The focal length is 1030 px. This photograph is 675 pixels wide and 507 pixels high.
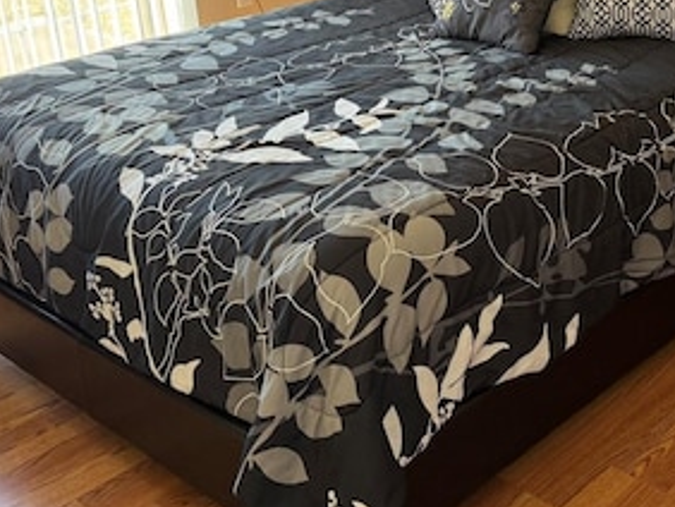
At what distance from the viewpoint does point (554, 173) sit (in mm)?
2023

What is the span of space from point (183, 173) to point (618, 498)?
1.09 metres

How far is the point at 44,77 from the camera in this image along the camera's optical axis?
269 cm

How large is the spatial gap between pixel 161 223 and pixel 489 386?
687 mm

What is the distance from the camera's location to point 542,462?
218 centimetres

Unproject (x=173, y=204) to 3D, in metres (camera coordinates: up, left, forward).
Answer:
(0.10, 0.30, 2.02)

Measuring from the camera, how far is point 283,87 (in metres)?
2.52

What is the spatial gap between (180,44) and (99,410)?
1087 mm

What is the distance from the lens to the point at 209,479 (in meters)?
2.07

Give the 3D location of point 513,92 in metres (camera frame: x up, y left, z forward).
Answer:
(0.38, -0.41, 2.34)

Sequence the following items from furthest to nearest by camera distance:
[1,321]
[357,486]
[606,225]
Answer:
[1,321]
[606,225]
[357,486]

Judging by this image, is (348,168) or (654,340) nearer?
(348,168)

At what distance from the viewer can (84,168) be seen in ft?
7.27

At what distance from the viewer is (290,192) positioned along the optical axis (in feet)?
6.38

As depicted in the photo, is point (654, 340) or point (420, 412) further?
point (654, 340)

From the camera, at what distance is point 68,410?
257 centimetres

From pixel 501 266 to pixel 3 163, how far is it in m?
1.18

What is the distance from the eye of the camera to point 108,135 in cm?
230

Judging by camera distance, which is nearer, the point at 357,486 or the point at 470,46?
the point at 357,486

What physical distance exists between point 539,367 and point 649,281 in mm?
423

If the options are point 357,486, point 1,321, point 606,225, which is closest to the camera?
point 357,486

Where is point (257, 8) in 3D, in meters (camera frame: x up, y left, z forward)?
(1.05, 0.34, 4.42)

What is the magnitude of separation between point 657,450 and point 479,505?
41cm
